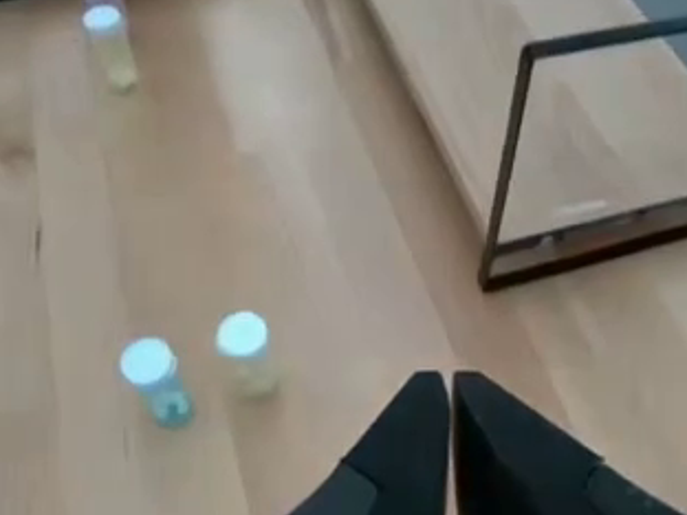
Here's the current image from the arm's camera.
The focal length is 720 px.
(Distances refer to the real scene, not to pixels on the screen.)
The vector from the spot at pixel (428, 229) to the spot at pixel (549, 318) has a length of 10.2 centimeters.
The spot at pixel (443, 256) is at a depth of 47.6 centimeters.
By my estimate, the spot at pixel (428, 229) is 48.9 centimeters from the camera.
